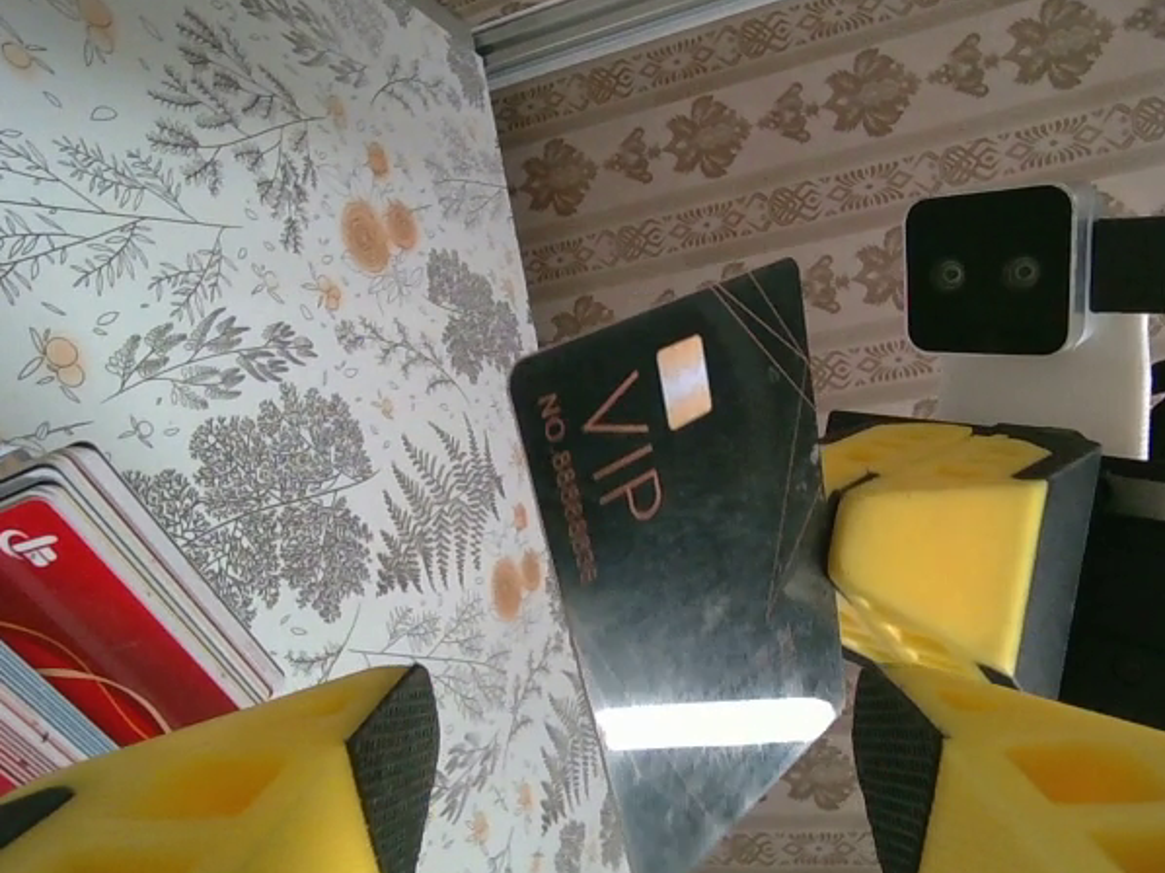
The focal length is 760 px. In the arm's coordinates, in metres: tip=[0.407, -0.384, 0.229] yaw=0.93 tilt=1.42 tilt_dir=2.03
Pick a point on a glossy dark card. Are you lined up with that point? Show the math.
Glossy dark card: pixel (682, 577)
Spot straight below the gripper: (617, 700)
Gap right in the image ≈ 0.002 m
Gap up in the image ≈ 0.016 m
Image right, in the arm's axes = (cos(yaw), sin(yaw)) = (cos(0.93), sin(0.93)) = (0.598, 0.802)
Image up, in the arm's axes = (-sin(yaw), cos(yaw)) = (-0.802, 0.598)
Move = gap right · image right + gap up · image up = 0.002 · (0.598, 0.802) + 0.016 · (-0.802, 0.598) = (-0.012, 0.011) m
Target = tip + move = (0.407, -0.384) + (-0.012, 0.011) = (0.395, -0.373) m
Distance to move = √((-0.012)² + 0.011²) = 0.016 m
Lined up (within 0.02 m)? 0.016 < 0.02, so yes
